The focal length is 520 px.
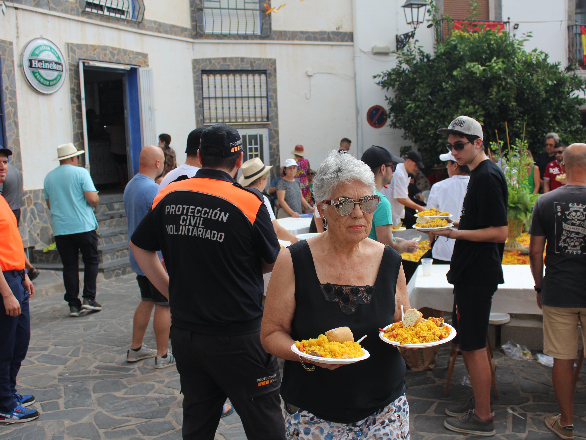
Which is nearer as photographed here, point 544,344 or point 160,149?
point 544,344

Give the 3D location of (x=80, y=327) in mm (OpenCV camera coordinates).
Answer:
(-2586, 1313, 6364)

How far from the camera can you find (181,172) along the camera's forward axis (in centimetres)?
426

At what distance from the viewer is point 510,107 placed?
11758 millimetres

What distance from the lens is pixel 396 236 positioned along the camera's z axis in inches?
233

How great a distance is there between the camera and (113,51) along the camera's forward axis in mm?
10800

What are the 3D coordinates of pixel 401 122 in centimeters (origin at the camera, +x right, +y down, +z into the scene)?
(272, -245, 1300)

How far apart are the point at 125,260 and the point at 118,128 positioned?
5.37 m

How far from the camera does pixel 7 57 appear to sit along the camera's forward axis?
28.9 ft

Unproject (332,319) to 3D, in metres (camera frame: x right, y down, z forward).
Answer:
(0.16, 0.40, 2.10)

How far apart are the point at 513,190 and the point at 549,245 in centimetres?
205

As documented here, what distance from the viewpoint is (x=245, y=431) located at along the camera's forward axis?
2.95 meters

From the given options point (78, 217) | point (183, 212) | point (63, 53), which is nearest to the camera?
point (183, 212)

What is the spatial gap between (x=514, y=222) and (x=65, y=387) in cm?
479

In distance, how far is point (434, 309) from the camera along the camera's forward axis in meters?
4.73

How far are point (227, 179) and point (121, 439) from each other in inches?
87.7

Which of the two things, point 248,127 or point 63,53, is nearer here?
point 63,53

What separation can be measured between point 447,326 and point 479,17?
565 inches

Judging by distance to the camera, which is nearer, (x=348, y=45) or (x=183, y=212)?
(x=183, y=212)

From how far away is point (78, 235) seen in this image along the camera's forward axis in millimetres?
6836

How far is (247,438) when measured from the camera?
104 inches

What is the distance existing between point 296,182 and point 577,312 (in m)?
6.15

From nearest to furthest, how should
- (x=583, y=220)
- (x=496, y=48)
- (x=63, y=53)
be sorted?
(x=583, y=220) < (x=63, y=53) < (x=496, y=48)
